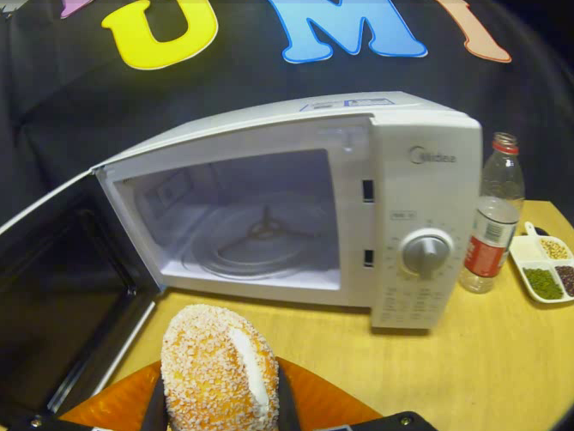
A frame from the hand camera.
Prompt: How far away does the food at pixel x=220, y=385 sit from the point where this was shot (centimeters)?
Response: 9.0

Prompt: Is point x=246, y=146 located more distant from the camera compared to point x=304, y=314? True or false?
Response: False

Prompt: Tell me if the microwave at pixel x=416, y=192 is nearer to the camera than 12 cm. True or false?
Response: False

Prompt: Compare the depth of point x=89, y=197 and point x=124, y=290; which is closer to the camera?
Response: point x=89, y=197

